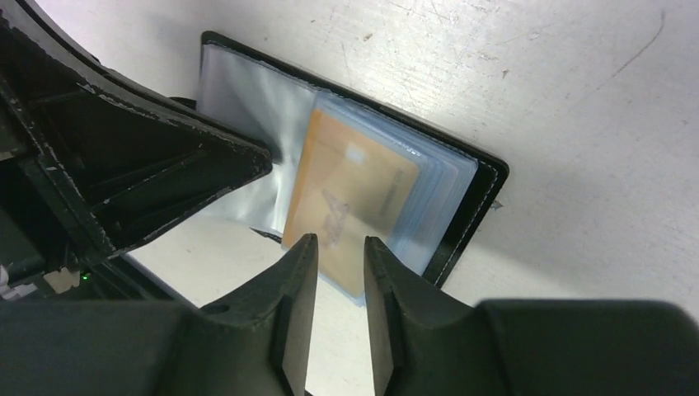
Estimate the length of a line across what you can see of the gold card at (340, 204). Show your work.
Real size: about 5.4 cm
Opposite edges: (295, 183), (392, 230)
Size in pixels = sqrt((392 - 295)^2 + (230 - 183)^2) = 108 px
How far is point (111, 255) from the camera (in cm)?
13.8
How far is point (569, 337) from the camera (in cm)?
3.2
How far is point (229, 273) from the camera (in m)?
0.267
